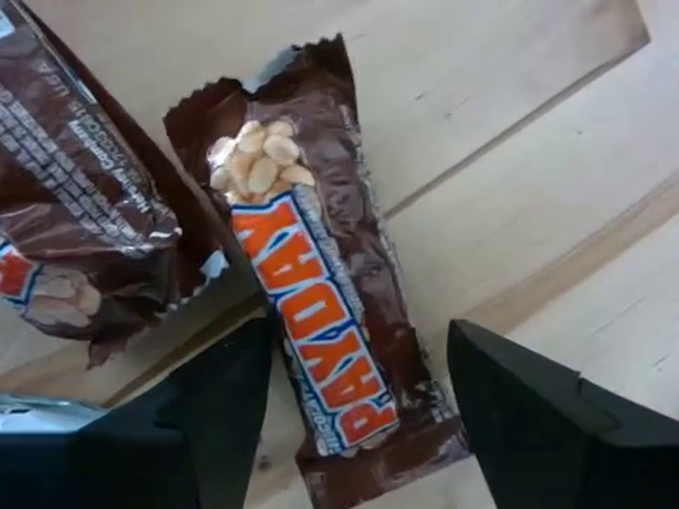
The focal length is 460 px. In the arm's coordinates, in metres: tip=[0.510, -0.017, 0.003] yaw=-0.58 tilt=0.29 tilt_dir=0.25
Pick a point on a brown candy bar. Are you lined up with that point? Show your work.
Brown candy bar: at (313, 269)
Where the gripper would land: (360, 338)
Offset right in the picture ~ -0.014 m
Offset up in the picture ~ 0.020 m
Picture right, in the arm's axes = (cos(yaw), sin(yaw)) = (cos(-0.58), sin(-0.58)) = (0.836, -0.548)
Picture up, in the arm's axes = (-sin(yaw), cos(yaw)) = (0.548, 0.836)
Move = offset right * picture right + offset up * picture up = -0.014 * (0.836, -0.548) + 0.020 * (0.548, 0.836) = (-0.001, 0.024) m
Target = tip + move = (0.510, -0.017) + (-0.001, 0.024) = (0.509, 0.007) m
Distance to move = sqrt((-0.001)**2 + 0.024**2) = 0.024 m
Lined up (within 0.02 m)? 0.024 >= 0.02, so no
